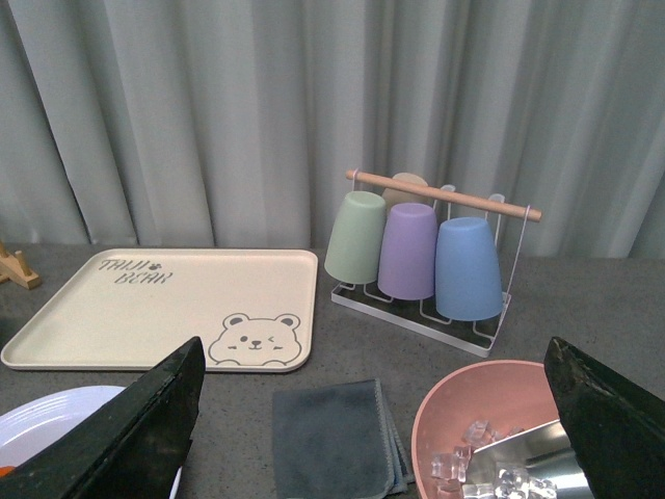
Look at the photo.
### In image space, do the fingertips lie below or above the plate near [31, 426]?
above

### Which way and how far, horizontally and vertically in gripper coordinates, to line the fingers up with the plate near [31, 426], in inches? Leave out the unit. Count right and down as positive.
[-11.8, 10.7]

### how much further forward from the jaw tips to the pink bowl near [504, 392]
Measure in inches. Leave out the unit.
7.5

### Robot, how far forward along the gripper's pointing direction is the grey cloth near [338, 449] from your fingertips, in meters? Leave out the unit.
0.172

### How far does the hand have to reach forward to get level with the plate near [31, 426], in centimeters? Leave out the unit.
18.1

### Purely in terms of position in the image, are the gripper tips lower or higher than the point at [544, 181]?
lower

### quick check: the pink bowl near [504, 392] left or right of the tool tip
right

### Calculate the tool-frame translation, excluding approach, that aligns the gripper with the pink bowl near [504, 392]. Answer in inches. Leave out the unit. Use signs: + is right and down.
[5.9, 9.1]

